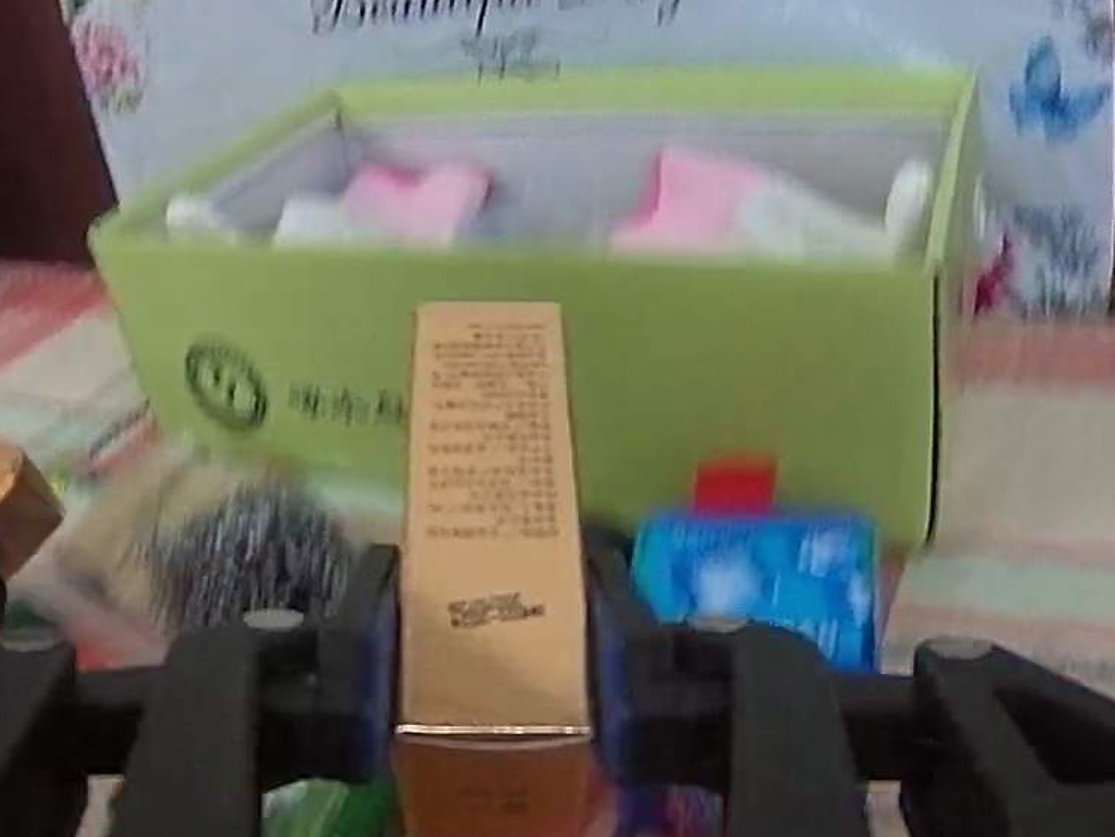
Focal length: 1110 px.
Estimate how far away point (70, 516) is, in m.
0.327
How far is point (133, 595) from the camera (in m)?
0.304
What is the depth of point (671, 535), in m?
0.238
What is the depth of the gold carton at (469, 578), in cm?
12.6
